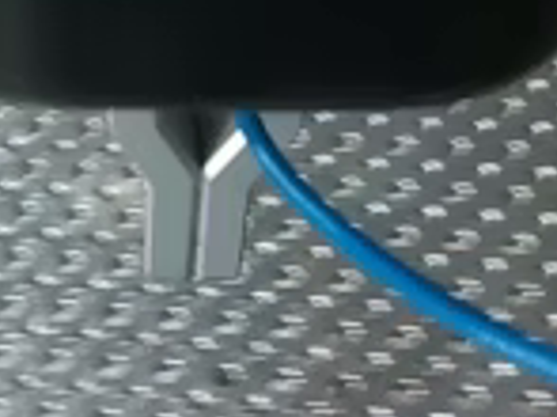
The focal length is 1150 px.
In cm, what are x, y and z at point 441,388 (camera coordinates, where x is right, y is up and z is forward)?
(5.4, -6.0, 39.9)

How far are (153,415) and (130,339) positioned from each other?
3.0 cm

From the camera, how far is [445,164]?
0.45m

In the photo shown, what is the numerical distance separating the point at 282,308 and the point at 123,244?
0.06 m

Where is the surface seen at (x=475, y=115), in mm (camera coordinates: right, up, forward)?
(74, 36, 457)

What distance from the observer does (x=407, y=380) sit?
401 millimetres

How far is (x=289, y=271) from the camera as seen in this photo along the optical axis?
0.42 meters

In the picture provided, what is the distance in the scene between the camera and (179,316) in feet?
1.35

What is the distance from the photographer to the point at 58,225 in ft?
1.40

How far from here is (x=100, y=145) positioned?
1.461 ft

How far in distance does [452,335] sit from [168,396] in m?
0.10

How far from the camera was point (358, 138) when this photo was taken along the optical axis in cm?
45.1

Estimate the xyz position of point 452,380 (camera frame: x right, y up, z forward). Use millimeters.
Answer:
(58, -58, 400)

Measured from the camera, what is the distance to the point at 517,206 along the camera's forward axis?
43.6 centimetres

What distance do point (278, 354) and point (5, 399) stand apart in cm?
9.6

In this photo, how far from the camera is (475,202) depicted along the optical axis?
0.44 m

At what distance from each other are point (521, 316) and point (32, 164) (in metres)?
0.19
